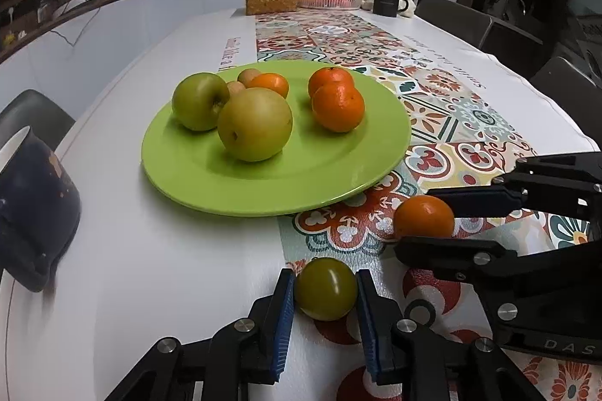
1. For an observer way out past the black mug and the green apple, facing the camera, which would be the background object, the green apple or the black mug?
The green apple.
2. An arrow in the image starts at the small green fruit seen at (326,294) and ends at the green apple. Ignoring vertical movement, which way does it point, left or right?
Left.
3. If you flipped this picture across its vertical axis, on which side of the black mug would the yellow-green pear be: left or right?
Right.
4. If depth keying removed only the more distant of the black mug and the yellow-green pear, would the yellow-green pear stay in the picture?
Yes.
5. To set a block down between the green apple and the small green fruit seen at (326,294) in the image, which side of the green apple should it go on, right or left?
Right.
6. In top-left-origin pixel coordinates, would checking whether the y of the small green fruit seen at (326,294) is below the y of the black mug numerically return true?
No.
